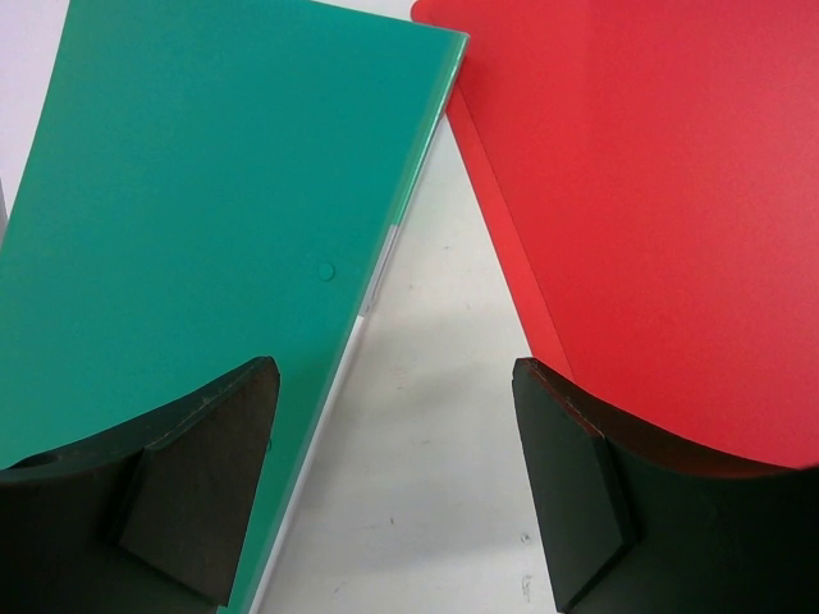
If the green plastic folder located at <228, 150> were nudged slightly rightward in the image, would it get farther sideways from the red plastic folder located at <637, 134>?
no
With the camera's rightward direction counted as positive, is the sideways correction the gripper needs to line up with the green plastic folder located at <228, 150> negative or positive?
negative
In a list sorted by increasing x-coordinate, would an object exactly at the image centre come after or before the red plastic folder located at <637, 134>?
before
